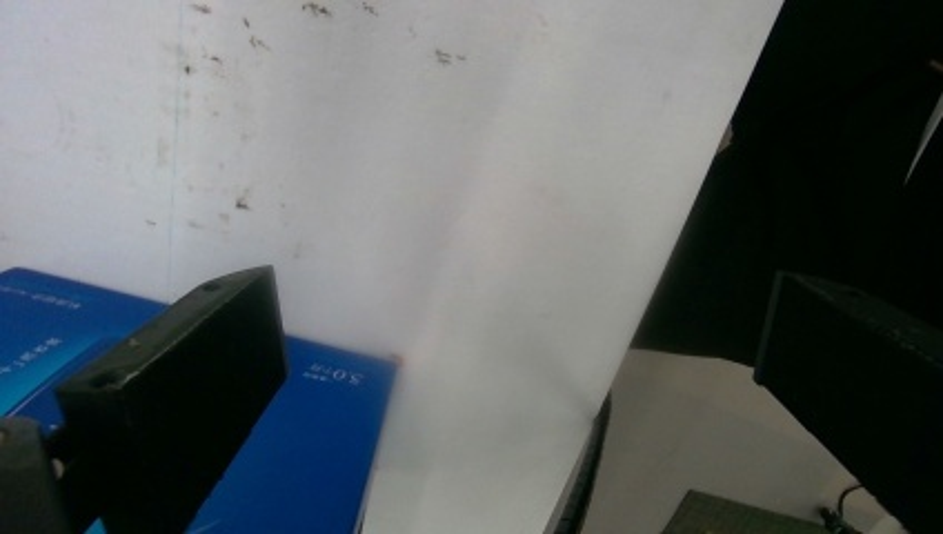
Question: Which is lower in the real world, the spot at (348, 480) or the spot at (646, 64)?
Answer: The spot at (646, 64)

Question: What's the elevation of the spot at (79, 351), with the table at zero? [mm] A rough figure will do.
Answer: Approximately 63 mm

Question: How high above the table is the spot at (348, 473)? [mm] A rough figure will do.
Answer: Approximately 98 mm

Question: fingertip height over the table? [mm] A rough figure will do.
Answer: Approximately 172 mm

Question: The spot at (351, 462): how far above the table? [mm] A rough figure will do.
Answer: Approximately 91 mm

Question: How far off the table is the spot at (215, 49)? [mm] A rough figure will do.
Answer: Approximately 0 mm

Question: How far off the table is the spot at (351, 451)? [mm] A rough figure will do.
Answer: Approximately 85 mm

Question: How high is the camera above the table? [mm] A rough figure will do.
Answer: Approximately 275 mm

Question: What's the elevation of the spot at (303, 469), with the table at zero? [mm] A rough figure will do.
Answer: Approximately 102 mm

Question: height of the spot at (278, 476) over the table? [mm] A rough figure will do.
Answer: Approximately 109 mm

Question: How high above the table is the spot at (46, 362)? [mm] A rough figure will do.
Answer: Approximately 76 mm

